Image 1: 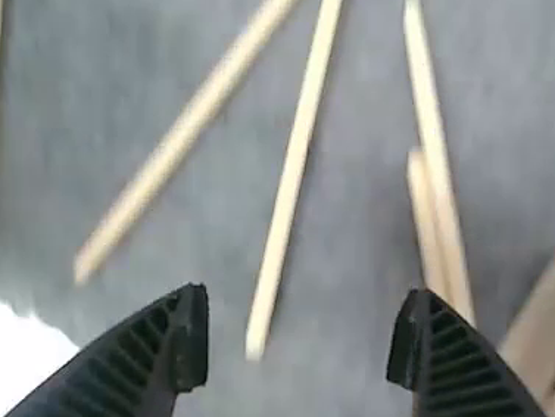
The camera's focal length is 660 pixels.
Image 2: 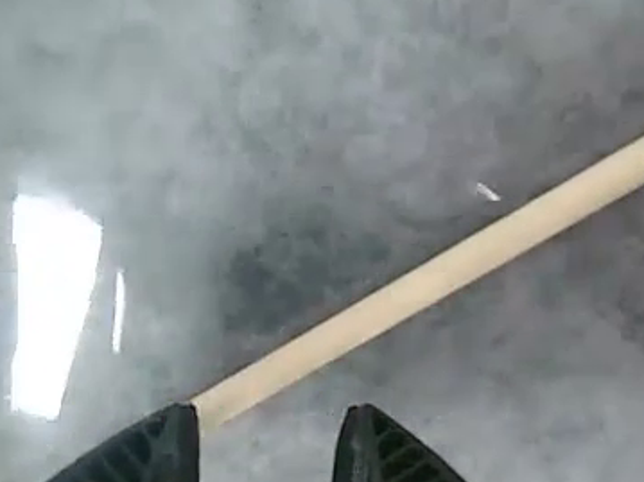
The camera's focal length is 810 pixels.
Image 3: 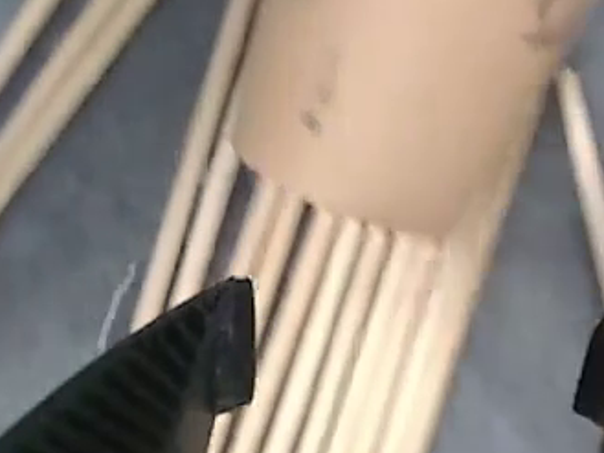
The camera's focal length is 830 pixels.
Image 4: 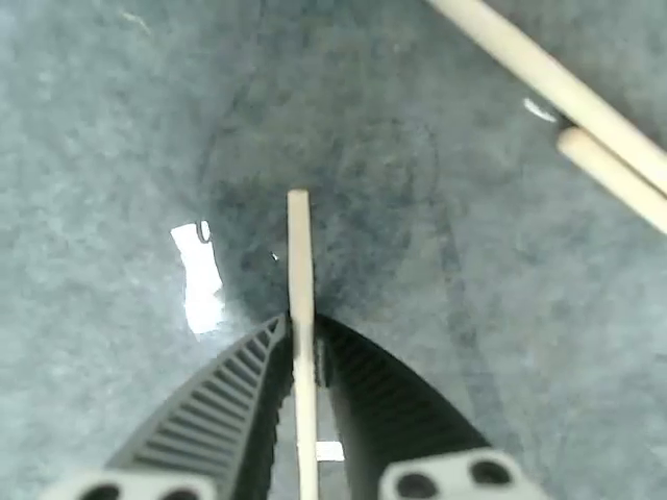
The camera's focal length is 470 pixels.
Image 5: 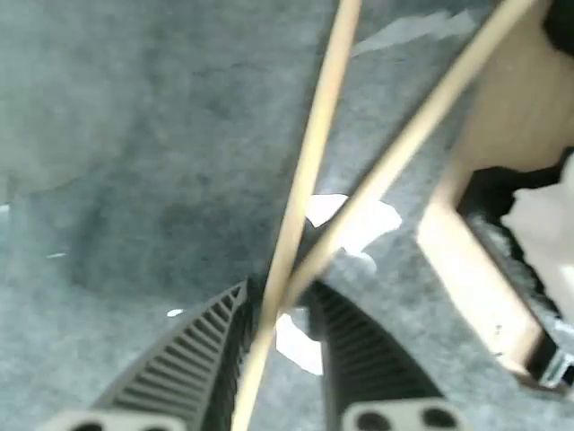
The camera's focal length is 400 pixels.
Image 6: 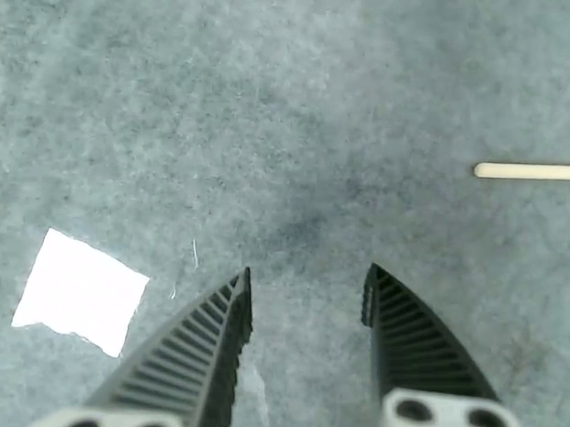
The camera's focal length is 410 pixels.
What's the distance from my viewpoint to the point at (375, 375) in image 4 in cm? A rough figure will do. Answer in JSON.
{"result_cm": 10}
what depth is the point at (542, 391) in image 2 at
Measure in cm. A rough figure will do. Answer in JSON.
{"result_cm": 13}
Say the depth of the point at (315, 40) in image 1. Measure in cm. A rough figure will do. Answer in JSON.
{"result_cm": 20}
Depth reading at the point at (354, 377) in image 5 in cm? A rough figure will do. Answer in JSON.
{"result_cm": 8}
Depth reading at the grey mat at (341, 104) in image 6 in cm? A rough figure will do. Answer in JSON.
{"result_cm": 16}
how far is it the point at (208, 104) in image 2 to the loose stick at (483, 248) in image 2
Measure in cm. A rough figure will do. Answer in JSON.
{"result_cm": 5}
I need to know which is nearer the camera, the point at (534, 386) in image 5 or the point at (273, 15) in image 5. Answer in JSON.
{"result": "point at (273, 15) in image 5"}
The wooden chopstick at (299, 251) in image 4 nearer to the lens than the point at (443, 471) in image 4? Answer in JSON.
{"result": false}
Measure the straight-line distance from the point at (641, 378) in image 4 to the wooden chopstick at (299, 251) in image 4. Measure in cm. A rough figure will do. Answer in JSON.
{"result_cm": 10}
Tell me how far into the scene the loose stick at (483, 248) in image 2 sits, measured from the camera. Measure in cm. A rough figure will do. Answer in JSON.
{"result_cm": 12}
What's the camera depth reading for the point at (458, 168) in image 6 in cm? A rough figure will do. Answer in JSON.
{"result_cm": 17}
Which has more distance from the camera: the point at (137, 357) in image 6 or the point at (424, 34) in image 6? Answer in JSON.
{"result": "point at (424, 34) in image 6"}
